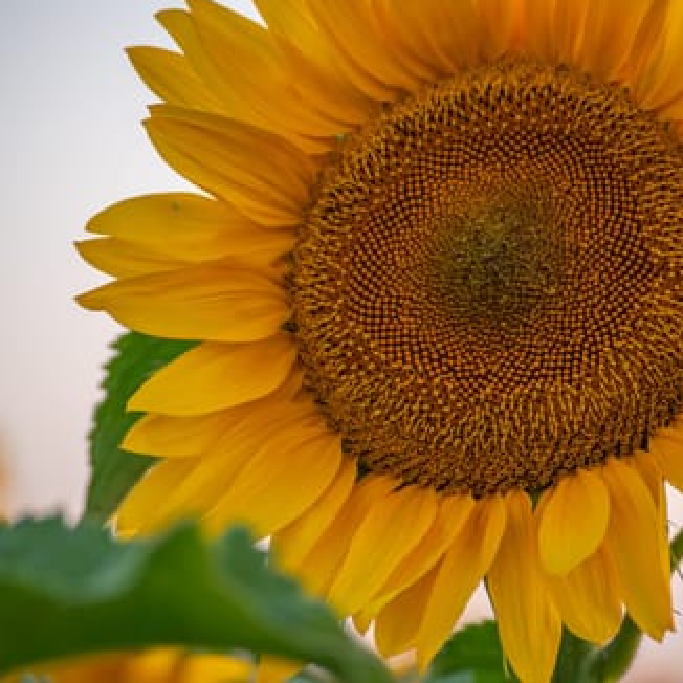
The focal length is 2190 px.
Judging from the image, how far is the green leaf at (120, 420) from the brown seed disc at (508, 279)? Answer in inches. No need to be exact. Number only. 5
How far does the camera sit from the green leaf at (120, 420)? Answer in inches. No need to be exact. Number only. 26
So how far is the surface at (503, 216) from the surface at (482, 399)? Answer in inches. No need to be exact. Number only. 2
From where this photo was taken, how far away is the brown seed disc at (508, 279)? Answer in inches. No need to be exact. Number only. 25
Say the depth of the surface at (187, 426). Answer in inches. No need to be exact. Number only. 25
In this picture, how far from the camera is the surface at (237, 390)? Answer in inches. No need to be exact. Number only. 25
